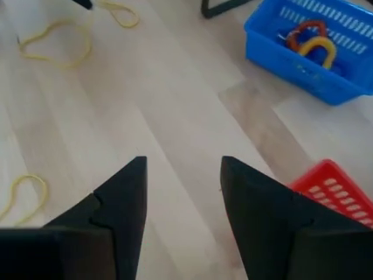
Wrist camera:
For the fingers to line up with the blue basket at (319, 40), the hand should shift 7.0 inches to the right.
The forward distance from the fingertips along the tool axis to the blue basket at (319, 40) is 10.0 inches.
In the gripper frame, the vertical correction needed to align with the blue basket at (319, 40) is 1.1 inches up.
